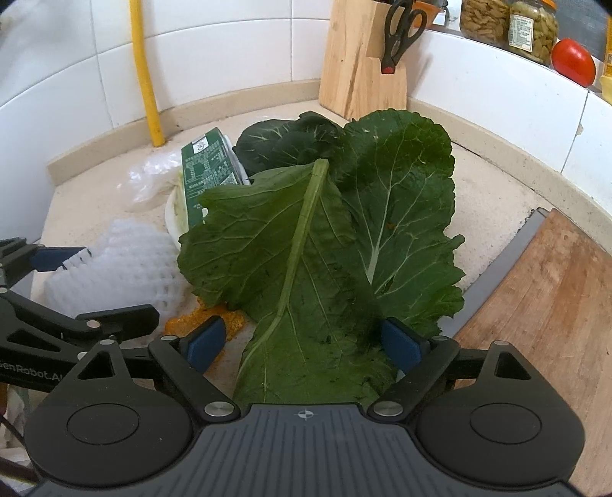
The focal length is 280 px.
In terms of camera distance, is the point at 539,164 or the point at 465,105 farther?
the point at 465,105

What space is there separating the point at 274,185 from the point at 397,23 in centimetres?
32.7

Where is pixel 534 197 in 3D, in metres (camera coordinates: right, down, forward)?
(0.297, -0.079, 0.275)

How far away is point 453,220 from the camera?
0.24 m

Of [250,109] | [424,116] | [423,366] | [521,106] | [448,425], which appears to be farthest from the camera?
[250,109]

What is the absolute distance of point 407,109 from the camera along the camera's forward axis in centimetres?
41.4

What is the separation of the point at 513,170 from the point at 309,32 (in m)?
0.42

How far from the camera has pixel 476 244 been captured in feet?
0.70

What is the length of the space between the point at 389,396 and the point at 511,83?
1.388 feet

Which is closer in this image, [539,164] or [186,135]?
[539,164]

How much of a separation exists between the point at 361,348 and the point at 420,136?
5.80 inches

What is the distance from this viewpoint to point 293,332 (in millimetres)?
135

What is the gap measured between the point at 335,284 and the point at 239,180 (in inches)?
3.26

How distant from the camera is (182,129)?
1.305 ft

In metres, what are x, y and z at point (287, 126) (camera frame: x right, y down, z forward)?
(-0.014, -0.100, 0.200)

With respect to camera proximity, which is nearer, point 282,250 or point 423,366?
point 423,366

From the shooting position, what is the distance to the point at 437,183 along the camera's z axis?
187mm

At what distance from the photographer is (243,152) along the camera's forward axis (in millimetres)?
199

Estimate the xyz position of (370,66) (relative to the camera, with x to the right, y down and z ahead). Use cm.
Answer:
(8.8, -26.3, 31.8)

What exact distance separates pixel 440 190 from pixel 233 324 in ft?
0.54

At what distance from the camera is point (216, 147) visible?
0.657ft

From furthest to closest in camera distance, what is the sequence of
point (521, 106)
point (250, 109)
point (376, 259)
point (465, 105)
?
point (250, 109) > point (465, 105) > point (521, 106) > point (376, 259)

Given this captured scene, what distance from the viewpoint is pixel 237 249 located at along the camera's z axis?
0.14 meters
